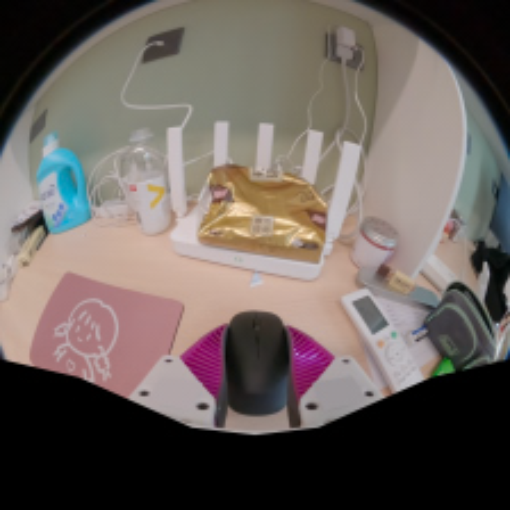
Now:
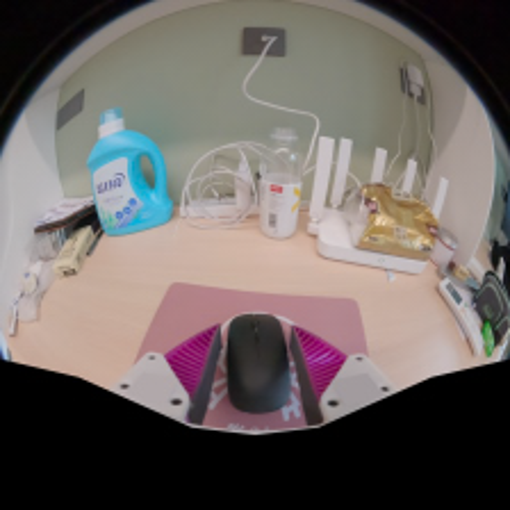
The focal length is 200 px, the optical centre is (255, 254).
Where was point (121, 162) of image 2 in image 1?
[53, 176]
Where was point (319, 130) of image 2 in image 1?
[209, 119]
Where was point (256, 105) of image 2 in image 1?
[149, 108]
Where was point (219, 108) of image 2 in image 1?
[123, 116]
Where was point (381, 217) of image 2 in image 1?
[235, 206]
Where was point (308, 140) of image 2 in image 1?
[197, 131]
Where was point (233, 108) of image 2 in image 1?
[132, 114]
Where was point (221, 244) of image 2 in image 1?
[107, 241]
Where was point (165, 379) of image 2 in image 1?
on the gripper
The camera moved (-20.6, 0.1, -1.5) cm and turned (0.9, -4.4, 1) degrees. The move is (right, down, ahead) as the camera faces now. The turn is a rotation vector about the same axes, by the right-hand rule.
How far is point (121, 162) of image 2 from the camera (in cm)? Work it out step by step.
In image 1: (53, 176)
Lens distortion: too large to triangulate
Depth ~ 28.0 cm
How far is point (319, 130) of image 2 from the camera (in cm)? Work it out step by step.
In image 1: (209, 119)
Lens distortion: too large to triangulate
Depth ~ 34.3 cm
